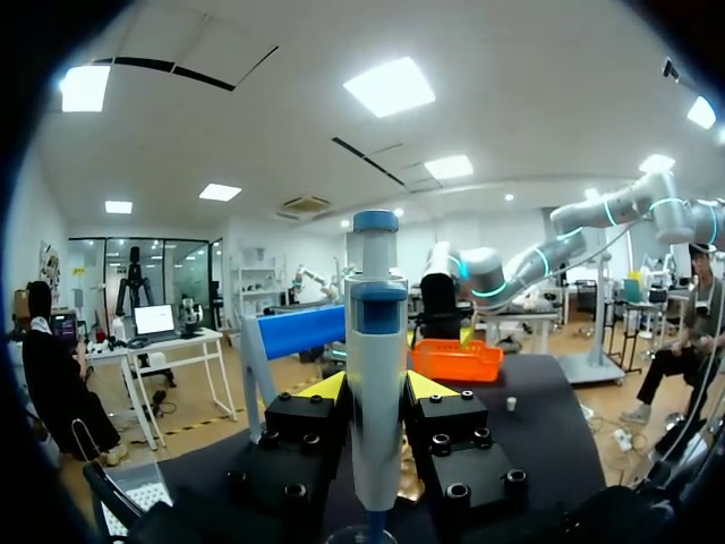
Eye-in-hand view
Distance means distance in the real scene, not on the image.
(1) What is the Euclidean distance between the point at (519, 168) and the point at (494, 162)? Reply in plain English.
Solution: Measured point to point, the point at (519, 168) and the point at (494, 162) are 0.48 m apart.
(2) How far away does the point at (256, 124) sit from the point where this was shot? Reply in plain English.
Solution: The point at (256, 124) appears at a camera distance of 1.76 m.
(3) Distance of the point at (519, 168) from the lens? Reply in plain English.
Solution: The point at (519, 168) lies at roughly 2.84 m from the camera.
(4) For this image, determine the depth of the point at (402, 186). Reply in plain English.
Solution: The photo places the point at (402, 186) at a depth of 3.79 m.
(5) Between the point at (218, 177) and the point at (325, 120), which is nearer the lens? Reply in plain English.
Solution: Comparing the point at (325, 120) with the point at (218, 177), the nearer to the camera is the point at (325, 120).
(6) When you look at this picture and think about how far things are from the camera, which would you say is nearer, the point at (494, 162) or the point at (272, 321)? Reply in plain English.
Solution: Looking at the point at (494, 162) and the point at (272, 321), the camera sits closer to the point at (272, 321).
